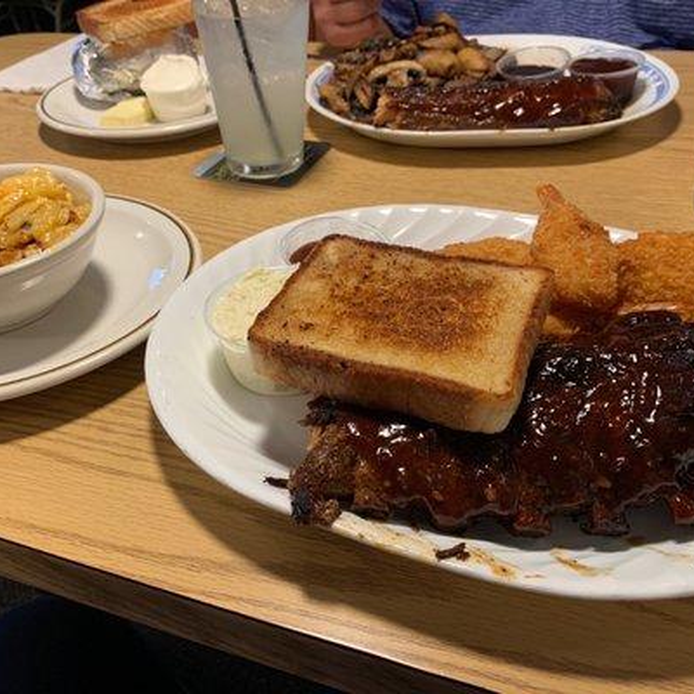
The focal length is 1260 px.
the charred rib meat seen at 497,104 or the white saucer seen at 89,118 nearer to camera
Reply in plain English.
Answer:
Checking the charred rib meat seen at 497,104 against the white saucer seen at 89,118, the one with less depth is the charred rib meat.
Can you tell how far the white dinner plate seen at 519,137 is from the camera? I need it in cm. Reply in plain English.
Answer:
The range from the camera to the white dinner plate seen at 519,137 is 90.0 cm.
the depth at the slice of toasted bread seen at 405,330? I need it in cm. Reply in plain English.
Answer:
The slice of toasted bread seen at 405,330 has a depth from the camera of 62.7 cm.
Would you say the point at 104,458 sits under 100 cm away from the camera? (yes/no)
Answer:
yes
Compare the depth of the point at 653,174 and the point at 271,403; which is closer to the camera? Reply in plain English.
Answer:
Checking the point at 653,174 against the point at 271,403, the one with less depth is the point at 271,403.
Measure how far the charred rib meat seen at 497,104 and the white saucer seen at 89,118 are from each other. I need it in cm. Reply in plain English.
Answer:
Straight-line distance, the charred rib meat seen at 497,104 to the white saucer seen at 89,118: 34.8 cm.
